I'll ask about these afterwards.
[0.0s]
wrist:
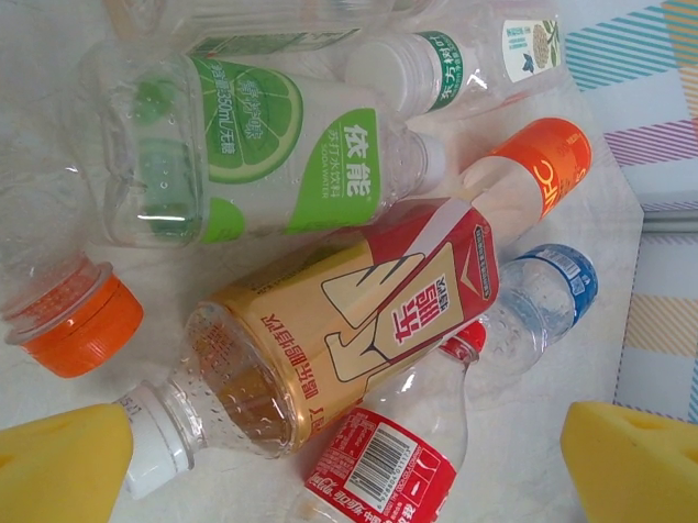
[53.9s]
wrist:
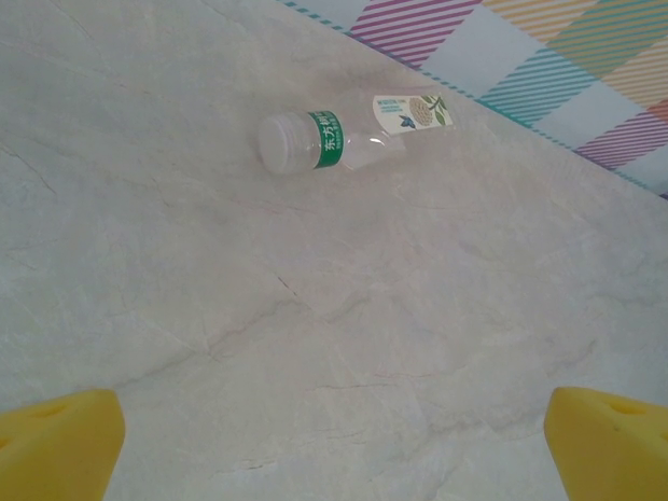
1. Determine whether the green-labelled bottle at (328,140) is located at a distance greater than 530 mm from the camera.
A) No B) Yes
A
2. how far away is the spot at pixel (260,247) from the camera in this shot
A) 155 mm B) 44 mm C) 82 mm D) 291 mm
D
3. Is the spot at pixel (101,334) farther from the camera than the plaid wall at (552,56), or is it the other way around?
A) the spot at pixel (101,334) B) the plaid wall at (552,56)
B
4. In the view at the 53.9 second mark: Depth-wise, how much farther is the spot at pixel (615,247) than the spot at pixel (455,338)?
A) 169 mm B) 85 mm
A
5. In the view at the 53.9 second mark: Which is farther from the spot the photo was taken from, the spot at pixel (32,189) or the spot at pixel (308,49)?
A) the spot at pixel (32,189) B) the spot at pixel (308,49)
B
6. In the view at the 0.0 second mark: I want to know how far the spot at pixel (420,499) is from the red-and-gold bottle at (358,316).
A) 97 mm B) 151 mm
A
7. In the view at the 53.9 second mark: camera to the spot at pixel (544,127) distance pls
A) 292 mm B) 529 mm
B
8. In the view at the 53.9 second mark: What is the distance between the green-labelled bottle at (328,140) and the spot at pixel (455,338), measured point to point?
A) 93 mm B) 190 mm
B
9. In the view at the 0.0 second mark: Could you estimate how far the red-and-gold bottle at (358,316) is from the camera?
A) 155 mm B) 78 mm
A
